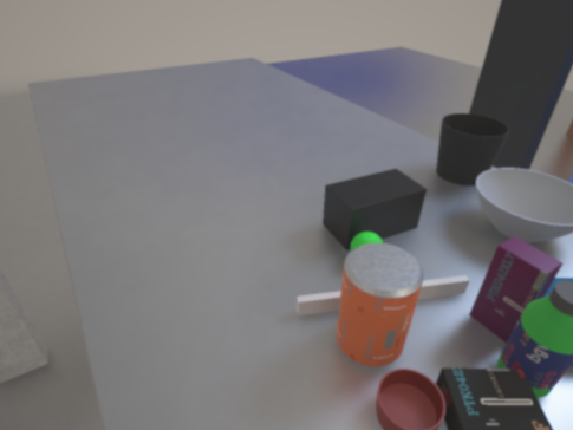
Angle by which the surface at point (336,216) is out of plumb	0°
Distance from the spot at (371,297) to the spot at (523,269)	16.4 centimetres
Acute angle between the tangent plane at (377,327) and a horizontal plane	90°
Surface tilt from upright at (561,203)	34°
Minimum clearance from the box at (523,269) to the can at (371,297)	9.2 centimetres
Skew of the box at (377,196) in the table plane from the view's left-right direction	25°
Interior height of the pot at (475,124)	9.3 centimetres
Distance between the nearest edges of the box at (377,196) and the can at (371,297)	11.3 centimetres
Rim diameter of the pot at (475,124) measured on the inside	11.1 centimetres
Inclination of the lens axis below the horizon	35°
